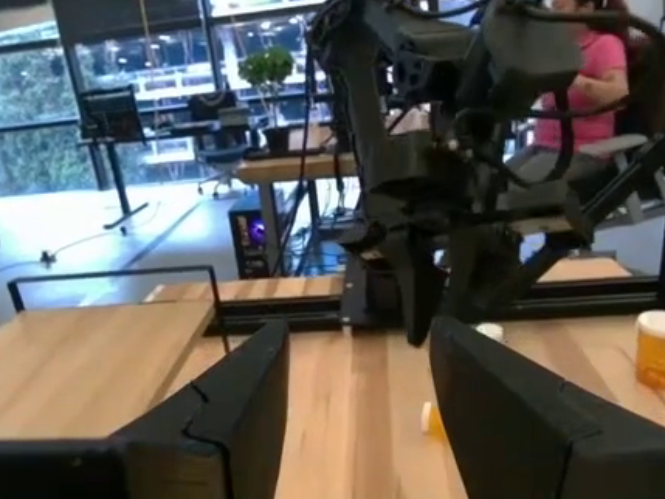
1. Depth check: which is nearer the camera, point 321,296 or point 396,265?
Point 396,265 sits closer.
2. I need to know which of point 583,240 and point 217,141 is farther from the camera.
My answer is point 217,141.
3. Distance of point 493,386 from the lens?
Looks like 7.6 cm.
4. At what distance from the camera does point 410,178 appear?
The depth is 34.2 cm.
